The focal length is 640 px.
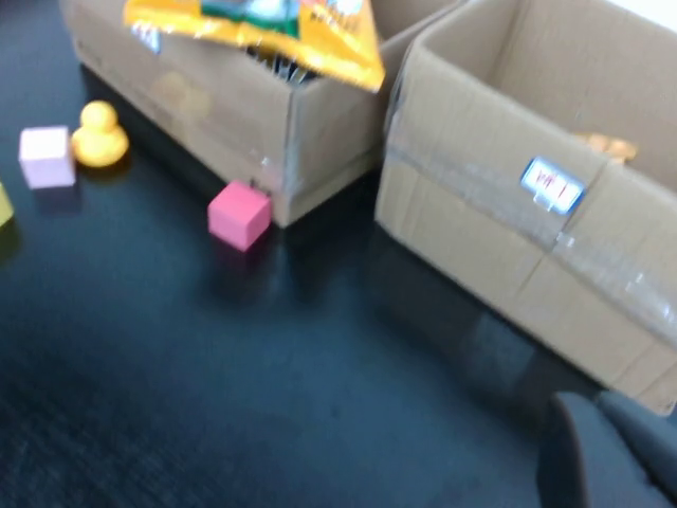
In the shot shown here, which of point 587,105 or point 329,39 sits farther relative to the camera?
point 587,105

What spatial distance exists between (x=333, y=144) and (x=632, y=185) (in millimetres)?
233

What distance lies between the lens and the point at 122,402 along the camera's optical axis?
0.443 meters

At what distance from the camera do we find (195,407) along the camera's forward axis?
1.467 feet

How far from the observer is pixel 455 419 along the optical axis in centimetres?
46.9

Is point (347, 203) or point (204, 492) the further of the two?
point (347, 203)

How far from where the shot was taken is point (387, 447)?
1.470ft

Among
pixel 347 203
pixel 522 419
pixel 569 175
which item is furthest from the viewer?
pixel 347 203

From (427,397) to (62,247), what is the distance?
1.025ft

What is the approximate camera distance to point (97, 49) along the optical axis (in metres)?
0.590

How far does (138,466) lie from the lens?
1.371ft

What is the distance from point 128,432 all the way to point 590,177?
0.336 meters

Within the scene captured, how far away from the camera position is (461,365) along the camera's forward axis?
49.8cm

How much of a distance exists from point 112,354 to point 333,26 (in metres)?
0.275

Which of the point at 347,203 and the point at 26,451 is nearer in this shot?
the point at 26,451

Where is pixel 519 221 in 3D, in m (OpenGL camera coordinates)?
(0.127, 0.032, -0.447)

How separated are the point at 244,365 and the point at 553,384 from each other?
0.780 ft

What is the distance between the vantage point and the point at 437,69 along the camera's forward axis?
419 millimetres

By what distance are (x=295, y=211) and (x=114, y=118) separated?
0.185m

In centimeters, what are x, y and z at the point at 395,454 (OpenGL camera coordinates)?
(4.0, -12.9, -44.5)

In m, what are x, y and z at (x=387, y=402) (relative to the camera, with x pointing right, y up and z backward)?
(0.037, -0.099, -0.469)

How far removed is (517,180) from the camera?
16.72 inches

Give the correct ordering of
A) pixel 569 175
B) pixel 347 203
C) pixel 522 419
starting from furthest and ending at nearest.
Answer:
pixel 347 203
pixel 522 419
pixel 569 175
